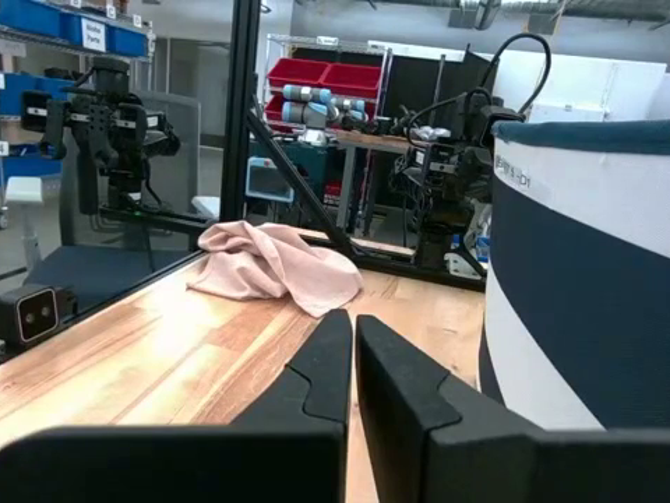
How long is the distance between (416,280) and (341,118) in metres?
2.545

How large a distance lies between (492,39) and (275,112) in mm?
3465

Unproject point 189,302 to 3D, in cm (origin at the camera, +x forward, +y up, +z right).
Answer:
(56.3, -6.5, -18.6)

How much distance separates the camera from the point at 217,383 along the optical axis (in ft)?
1.355

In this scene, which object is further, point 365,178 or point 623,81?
point 623,81

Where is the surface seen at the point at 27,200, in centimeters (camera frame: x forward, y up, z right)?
(129.1, 15.2, -92.2)

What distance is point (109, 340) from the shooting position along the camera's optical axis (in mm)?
454

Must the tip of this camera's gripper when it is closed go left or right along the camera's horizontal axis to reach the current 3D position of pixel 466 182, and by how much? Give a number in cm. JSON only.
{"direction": "right", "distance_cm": 15.9}

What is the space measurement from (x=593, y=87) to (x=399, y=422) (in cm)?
574.1

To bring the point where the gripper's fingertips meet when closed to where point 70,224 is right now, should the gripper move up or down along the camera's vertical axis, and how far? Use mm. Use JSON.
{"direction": "up", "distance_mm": 119}

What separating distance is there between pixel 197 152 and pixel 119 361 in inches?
52.93

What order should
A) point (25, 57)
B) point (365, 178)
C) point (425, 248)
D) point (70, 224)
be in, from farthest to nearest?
point (25, 57) > point (365, 178) > point (70, 224) > point (425, 248)

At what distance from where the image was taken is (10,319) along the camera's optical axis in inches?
15.49

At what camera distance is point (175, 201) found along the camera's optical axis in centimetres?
160.6

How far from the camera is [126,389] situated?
1.259 ft

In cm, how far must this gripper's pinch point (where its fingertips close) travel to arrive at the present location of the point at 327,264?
54.2

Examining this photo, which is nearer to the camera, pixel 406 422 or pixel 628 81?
pixel 406 422

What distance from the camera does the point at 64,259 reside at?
1485 mm

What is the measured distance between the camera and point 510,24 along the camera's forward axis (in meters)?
5.184

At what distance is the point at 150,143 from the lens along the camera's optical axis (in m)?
0.859

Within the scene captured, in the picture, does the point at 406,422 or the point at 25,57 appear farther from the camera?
the point at 25,57

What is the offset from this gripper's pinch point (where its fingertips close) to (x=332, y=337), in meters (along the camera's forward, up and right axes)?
(-0.021, 0.002, -0.005)

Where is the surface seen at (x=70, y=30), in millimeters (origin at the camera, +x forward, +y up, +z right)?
(3555, 1815, -2172)

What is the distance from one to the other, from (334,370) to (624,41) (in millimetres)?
6017

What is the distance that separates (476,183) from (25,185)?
4.617ft

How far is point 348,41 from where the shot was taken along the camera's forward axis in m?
5.075

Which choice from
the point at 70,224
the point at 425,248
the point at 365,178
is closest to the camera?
the point at 425,248
